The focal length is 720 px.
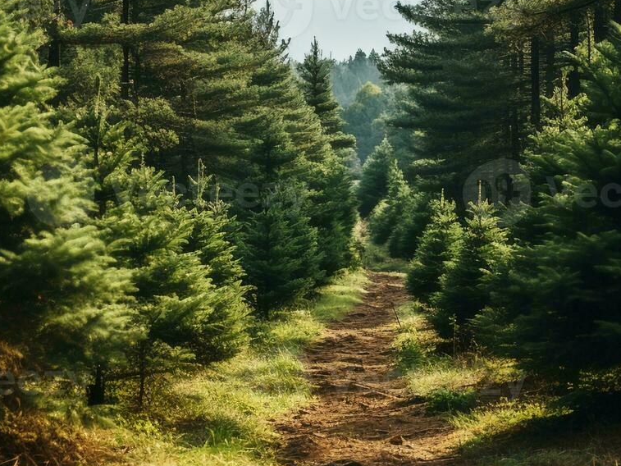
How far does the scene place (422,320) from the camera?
859 inches

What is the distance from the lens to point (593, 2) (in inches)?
528

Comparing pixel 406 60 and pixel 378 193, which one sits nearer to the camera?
pixel 406 60

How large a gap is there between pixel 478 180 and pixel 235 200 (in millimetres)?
11728

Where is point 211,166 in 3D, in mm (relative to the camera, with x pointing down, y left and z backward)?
(-2370, 3491, -25675)

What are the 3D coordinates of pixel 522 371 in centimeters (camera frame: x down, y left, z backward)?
(185, -285, -963)

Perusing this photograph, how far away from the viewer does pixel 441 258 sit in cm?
1945

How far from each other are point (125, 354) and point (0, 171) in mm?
3602

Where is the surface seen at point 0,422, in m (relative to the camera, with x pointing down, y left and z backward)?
(1.93, 3.15, -7.53)

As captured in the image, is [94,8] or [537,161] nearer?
[537,161]

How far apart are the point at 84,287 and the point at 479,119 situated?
2525cm

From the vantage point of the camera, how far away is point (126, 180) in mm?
10279

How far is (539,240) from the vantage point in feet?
40.4

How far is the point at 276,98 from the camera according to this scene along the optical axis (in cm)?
3358

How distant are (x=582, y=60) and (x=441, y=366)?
7.51 meters

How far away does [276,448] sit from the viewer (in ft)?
31.9

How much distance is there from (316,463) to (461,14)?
23.8 m

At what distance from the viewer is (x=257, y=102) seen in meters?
27.6

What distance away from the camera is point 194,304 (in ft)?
34.3

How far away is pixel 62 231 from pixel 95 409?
213cm

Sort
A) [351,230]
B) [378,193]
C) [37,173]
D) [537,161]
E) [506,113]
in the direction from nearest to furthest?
[37,173], [537,161], [506,113], [351,230], [378,193]

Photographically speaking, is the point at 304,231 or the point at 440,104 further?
the point at 440,104

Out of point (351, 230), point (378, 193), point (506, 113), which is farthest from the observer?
point (378, 193)
